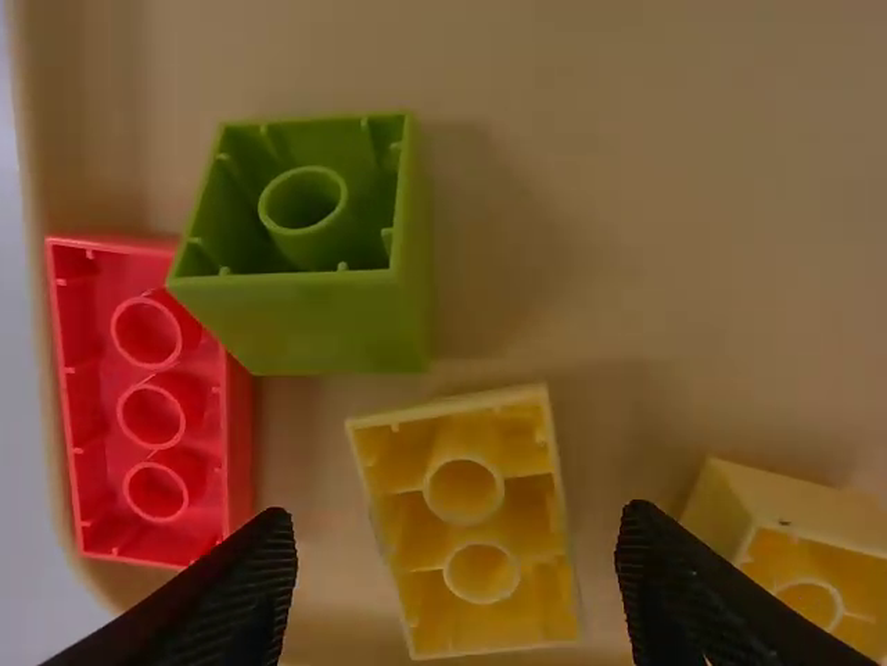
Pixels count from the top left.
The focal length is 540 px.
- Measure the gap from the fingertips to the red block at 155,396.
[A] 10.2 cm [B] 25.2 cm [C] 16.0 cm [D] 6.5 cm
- [D]
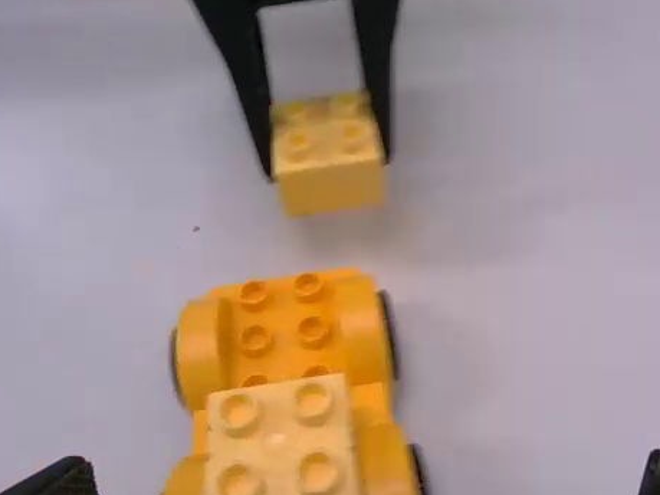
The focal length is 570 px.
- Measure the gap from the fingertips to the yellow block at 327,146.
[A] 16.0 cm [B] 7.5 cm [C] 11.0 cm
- [C]
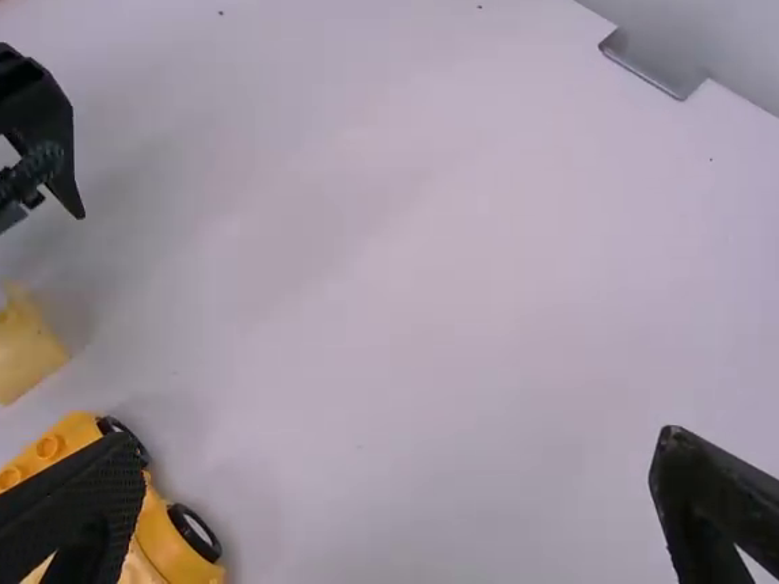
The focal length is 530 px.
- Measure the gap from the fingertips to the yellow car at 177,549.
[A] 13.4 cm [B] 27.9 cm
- [A]
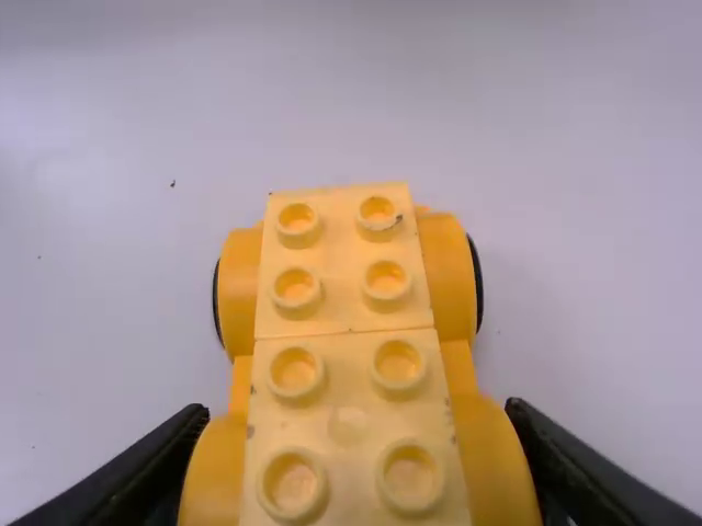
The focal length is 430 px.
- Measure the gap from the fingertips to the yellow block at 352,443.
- 3.2 cm
